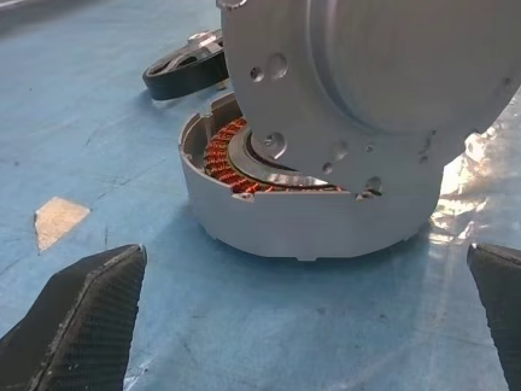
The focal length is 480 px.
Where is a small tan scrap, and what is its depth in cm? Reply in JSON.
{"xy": [57, 221], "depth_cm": 19.0}
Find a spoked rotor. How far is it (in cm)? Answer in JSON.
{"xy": [185, 66], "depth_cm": 26.8}
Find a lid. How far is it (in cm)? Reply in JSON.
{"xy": [399, 31], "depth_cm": 10.2}
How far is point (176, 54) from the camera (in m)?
0.292
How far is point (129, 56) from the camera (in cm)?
37.9
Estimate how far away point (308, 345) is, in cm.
13.2
